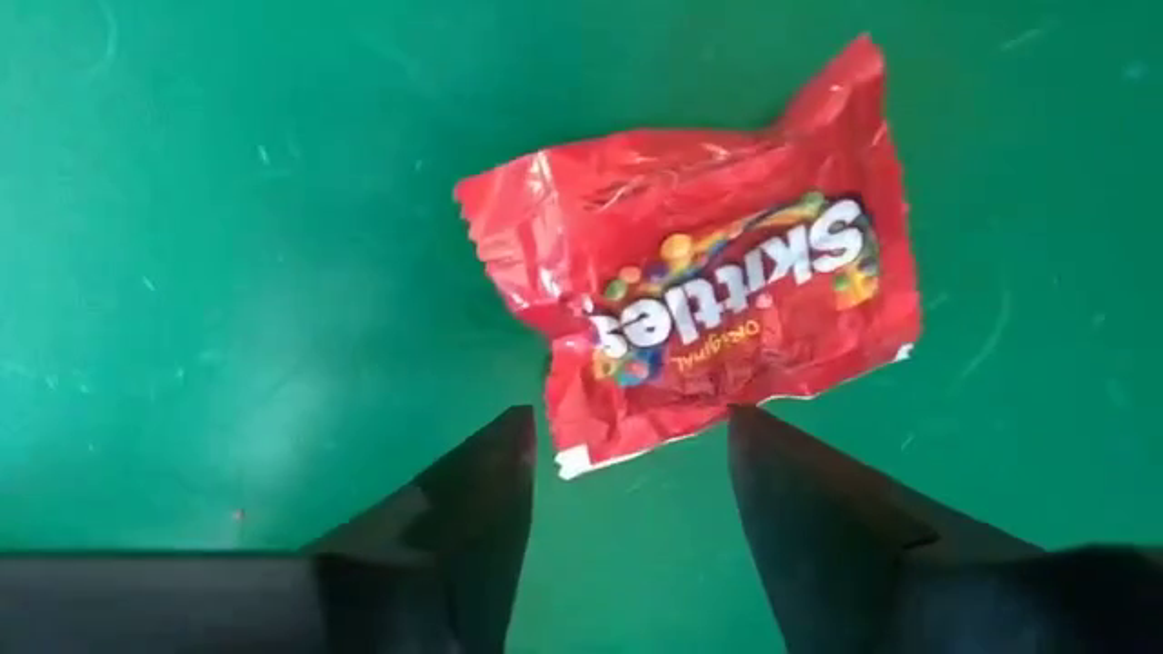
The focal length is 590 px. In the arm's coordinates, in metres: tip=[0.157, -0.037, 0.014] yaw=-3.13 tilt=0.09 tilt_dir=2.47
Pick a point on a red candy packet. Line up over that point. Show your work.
Red candy packet: pixel (693, 251)
Going straight down, the gripper lands at: (627, 388)
Gap right in the image ~ 0.011 m
Gap up in the image ~ 0.031 m
Image right, in the arm's axes = (cos(yaw), sin(yaw)) = (cos(-3.13), sin(-3.13)) = (-1.000, -0.012)
Image up, in the arm's axes = (-sin(yaw), cos(yaw)) = (0.012, -1.000)
Move = gap right * image right + gap up * image up = 0.011 * (-1.000, -0.012) + 0.031 * (0.012, -1.000) = (-0.011, -0.031) m
Goal = tip + move = (0.157, -0.037) + (-0.011, -0.031) = (0.146, -0.068) m
Distance to move = sqrt((-0.011)**2 + (-0.031)**2) = 0.033 m
Lined up already (within 0.02 m)? 0.033 >= 0.02, so no
